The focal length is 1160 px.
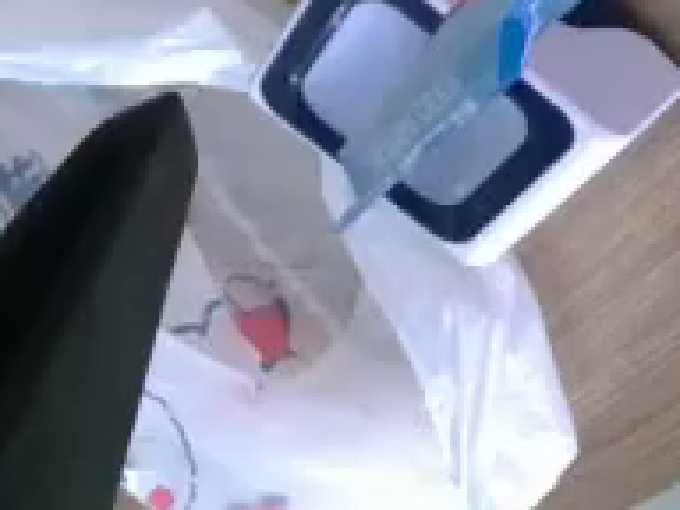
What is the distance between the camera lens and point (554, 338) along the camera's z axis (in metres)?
0.495

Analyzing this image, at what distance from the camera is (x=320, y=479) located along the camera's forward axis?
542 mm

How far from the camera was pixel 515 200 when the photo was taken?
1.269ft

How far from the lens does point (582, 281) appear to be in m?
0.468

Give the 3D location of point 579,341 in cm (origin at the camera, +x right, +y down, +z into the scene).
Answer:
(10.3, 3.7, 48.9)

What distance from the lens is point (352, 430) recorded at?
0.552 meters

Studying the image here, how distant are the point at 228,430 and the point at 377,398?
0.225 ft

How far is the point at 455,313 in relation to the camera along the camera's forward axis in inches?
16.69

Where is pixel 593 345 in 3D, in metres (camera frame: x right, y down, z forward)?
(0.108, 0.038, 0.485)

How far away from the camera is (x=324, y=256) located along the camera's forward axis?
57.1 cm

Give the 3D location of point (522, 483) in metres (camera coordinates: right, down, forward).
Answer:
(0.076, 0.094, 0.478)

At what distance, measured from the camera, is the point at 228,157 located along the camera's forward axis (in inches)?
22.36

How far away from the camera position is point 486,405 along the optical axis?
437 mm

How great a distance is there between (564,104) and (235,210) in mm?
263
